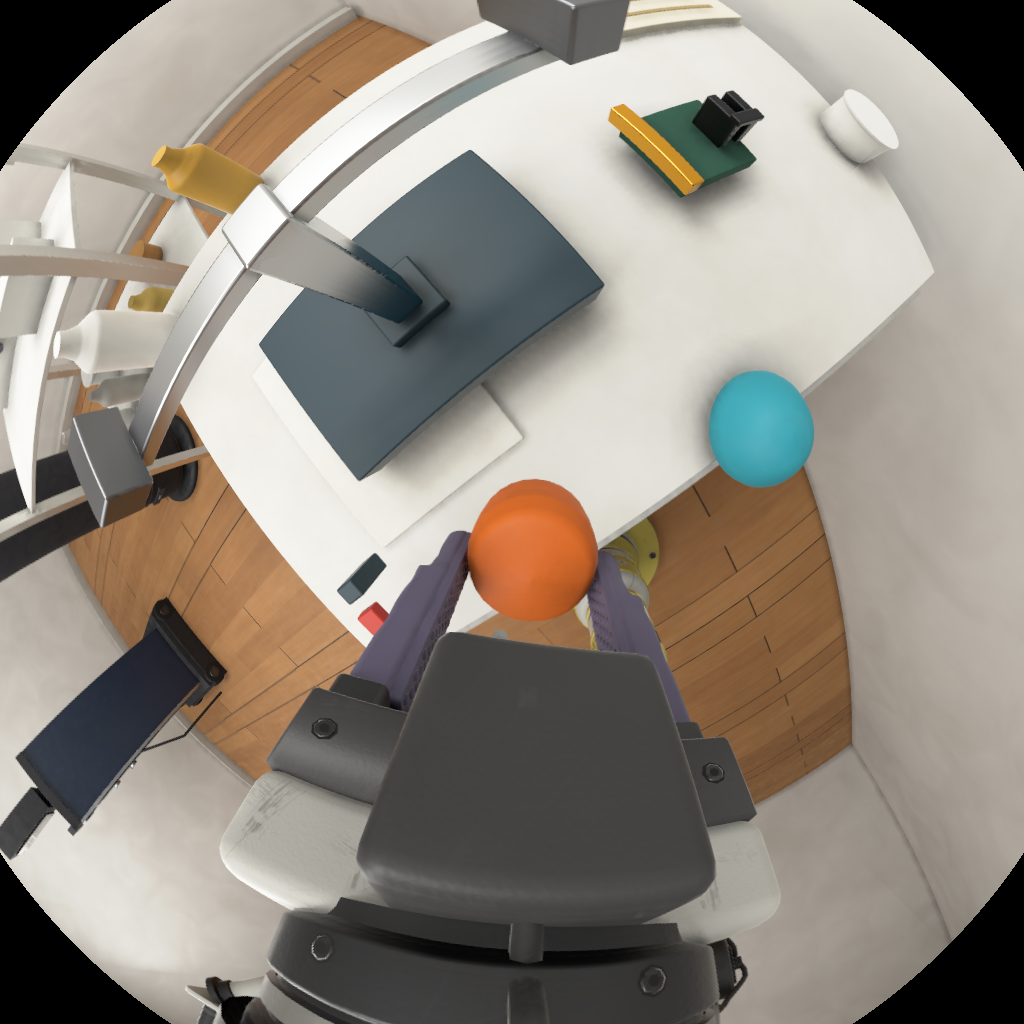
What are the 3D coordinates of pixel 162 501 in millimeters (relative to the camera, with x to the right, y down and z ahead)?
(-1858, -56, 1350)

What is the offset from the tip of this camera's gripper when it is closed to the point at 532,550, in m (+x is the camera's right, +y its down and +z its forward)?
(-0.001, -0.007, -0.035)

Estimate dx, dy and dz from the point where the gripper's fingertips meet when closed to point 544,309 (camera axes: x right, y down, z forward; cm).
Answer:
(1.4, -16.1, 6.2)

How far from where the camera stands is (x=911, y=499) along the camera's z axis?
21.67 inches

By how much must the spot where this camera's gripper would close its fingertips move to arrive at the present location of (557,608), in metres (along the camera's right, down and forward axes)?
(0.009, 0.017, -0.026)

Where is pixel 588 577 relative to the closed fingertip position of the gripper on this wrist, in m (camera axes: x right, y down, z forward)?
(0.021, 0.004, -0.030)

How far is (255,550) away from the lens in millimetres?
1371

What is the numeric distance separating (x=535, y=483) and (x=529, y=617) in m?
0.056

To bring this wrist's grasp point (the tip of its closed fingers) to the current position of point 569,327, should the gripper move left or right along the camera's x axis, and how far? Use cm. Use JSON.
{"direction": "right", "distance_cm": 4.0}

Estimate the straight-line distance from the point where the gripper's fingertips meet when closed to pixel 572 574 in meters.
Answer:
0.035

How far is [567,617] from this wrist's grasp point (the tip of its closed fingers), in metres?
1.249

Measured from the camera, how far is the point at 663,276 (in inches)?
10.27

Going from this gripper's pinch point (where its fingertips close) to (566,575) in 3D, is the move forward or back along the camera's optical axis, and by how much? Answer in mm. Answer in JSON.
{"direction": "back", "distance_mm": 32}

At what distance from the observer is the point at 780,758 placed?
1645 mm

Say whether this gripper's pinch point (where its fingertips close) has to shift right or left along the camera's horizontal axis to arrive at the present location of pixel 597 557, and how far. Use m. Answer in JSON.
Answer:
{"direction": "right", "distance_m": 0.026}

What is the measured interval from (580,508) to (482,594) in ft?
0.175

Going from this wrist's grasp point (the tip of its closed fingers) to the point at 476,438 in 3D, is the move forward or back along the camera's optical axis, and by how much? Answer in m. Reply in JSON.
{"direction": "forward", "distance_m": 0.150}

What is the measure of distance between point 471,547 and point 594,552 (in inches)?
1.85

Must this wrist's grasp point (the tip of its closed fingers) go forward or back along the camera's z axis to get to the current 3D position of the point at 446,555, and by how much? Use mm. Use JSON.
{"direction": "back", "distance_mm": 28}

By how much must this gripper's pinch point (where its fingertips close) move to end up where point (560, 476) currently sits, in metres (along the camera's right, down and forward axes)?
(0.035, -0.052, 0.159)
